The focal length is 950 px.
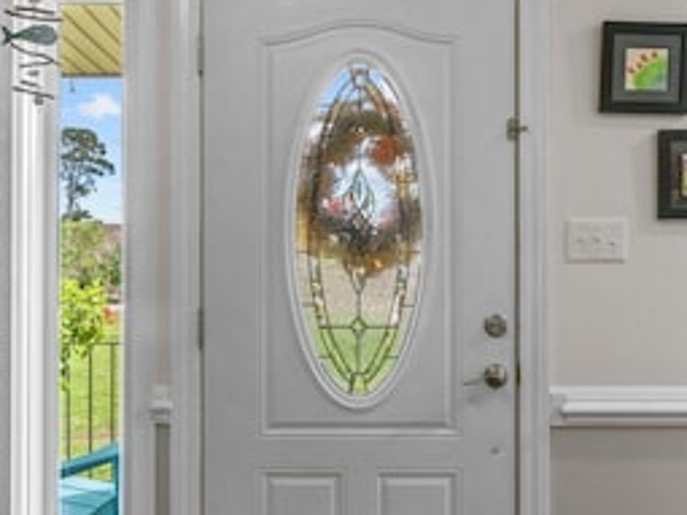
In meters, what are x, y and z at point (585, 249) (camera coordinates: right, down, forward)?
(0.72, -0.02, 2.83)

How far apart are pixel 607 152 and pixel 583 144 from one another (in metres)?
0.08

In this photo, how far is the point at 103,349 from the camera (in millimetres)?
4031

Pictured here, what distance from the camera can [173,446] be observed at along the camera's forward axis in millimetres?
2800

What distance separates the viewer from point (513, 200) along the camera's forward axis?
284 cm

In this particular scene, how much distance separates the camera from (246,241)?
112 inches

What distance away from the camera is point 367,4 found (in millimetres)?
2869

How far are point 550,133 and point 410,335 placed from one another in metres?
0.73

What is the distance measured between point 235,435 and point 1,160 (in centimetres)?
104

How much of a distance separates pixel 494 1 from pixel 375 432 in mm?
1331

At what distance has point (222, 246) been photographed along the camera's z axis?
112 inches

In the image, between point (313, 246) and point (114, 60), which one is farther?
point (114, 60)

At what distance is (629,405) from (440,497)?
0.62m

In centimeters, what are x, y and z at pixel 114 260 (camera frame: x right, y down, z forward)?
(-89, 1, 371)

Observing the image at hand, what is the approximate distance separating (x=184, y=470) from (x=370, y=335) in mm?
683

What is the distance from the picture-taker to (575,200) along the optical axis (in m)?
2.83

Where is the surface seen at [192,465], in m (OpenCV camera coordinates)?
(-0.45, 0.62, 2.81)

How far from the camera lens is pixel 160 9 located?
2876 mm

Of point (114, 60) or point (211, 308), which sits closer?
point (211, 308)

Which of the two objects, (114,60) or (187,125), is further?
(114,60)

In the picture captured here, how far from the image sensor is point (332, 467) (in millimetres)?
2824
